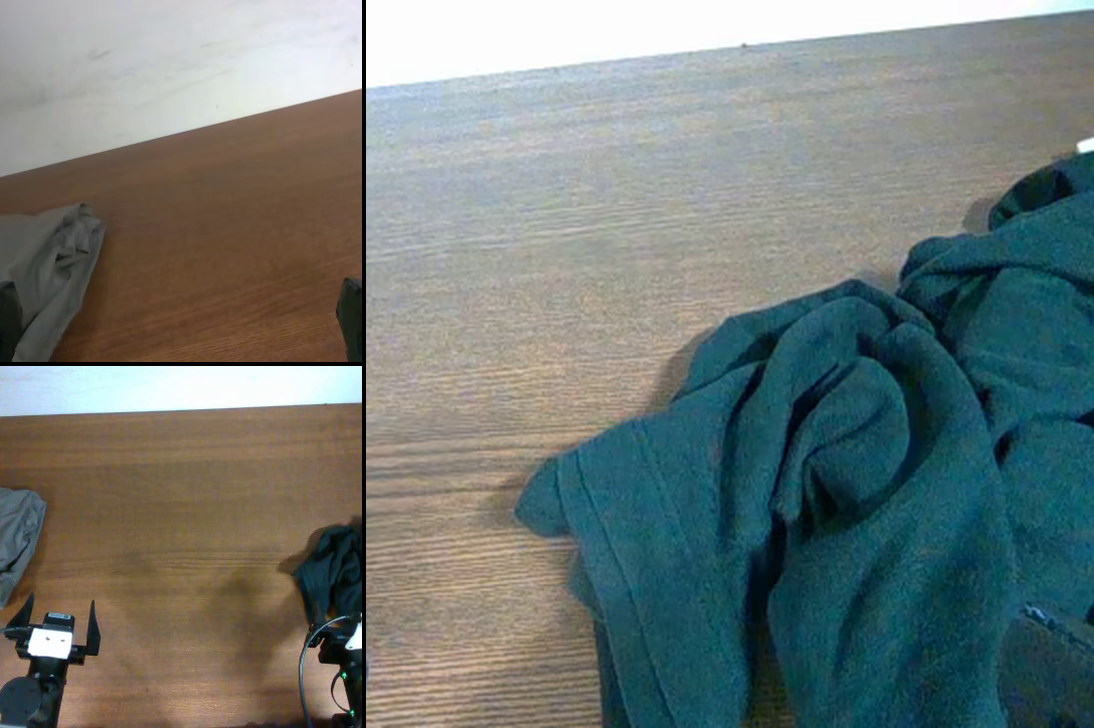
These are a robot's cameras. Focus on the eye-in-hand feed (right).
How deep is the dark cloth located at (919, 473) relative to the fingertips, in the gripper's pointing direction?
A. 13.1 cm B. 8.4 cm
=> B.
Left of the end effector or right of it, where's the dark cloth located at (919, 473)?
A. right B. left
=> A.
